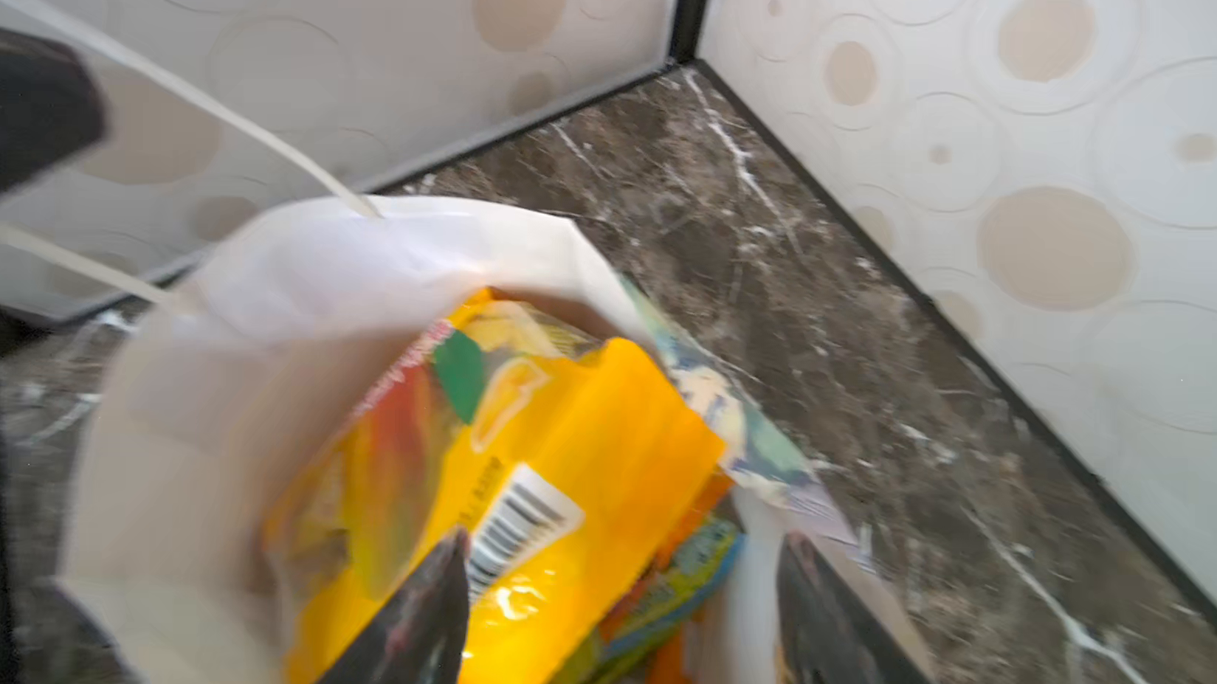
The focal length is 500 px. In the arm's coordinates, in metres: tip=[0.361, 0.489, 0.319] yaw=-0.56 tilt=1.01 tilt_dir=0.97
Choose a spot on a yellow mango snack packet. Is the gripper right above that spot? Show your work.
Yellow mango snack packet: at (559, 440)
Spot straight below the gripper: (603, 576)
Offset right in the picture ≈ -0.012 m
Offset up in the picture ≈ 0.029 m
Picture right, in the arm's axes = (cos(yaw), sin(yaw)) = (cos(-0.56), sin(-0.56)) = (0.847, -0.531)
Picture up, in the arm's axes = (-sin(yaw), cos(yaw)) = (0.531, 0.847)
Move = offset right · picture right + offset up · picture up = -0.012 · (0.847, -0.531) + 0.029 · (0.531, 0.847) = (0.005, 0.031) m
New position = tip + move = (0.361, 0.489) + (0.005, 0.031) = (0.366, 0.520) m
Distance to move = √(0.005² + 0.031²) = 0.031 m
Lined up (within 0.02 m)? 0.031 ≥ 0.02, so no
